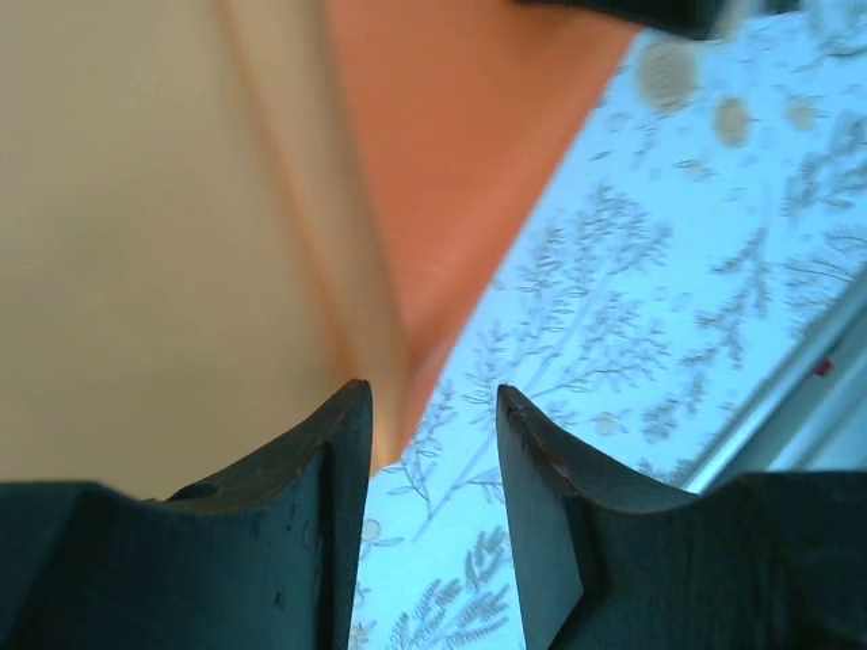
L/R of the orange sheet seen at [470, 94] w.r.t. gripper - right
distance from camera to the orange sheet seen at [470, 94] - 20.3 cm
